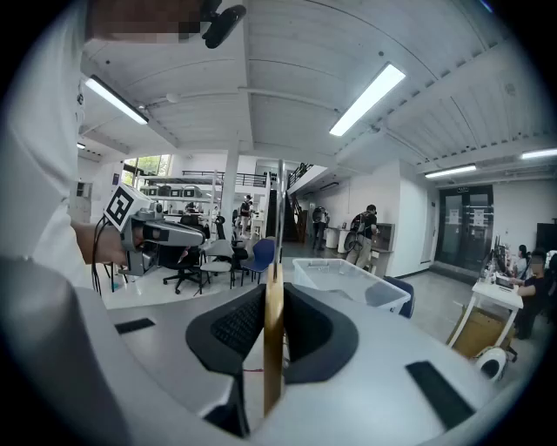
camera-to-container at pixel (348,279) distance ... 0.86 m
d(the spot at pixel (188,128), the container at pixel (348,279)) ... 3.50 m
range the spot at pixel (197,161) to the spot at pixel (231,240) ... 5.68 m
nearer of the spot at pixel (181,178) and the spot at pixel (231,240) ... the spot at pixel (181,178)
